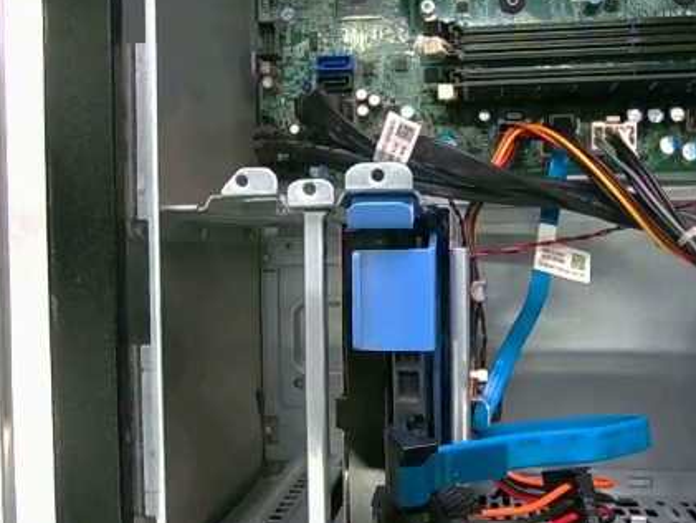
Between the spot at (662, 19) and the grey metal drive cage near (286, 355), what's the distance? Measure in cm. Round it. Answer in a sentence.

The direct distance between the spot at (662, 19) and the grey metal drive cage near (286, 355) works out to 24cm.

What's the z-distance of the grey metal drive cage near (286, 355) from the camera? Measure in cm. Round it. Answer in a sentence.

The camera is separated from the grey metal drive cage near (286, 355) by 34cm.

Which is at less depth: the spot at (30, 457) or the spot at (146, 265)? Answer in a sentence.

In the depth comparison of the spot at (30, 457) and the spot at (146, 265), the closer one is the spot at (146, 265).

Is it the spot at (290, 40) or the spot at (361, 328) that's closer to the camera? Answer in a sentence.

Checking the spot at (290, 40) against the spot at (361, 328), the one with less depth is the spot at (361, 328).

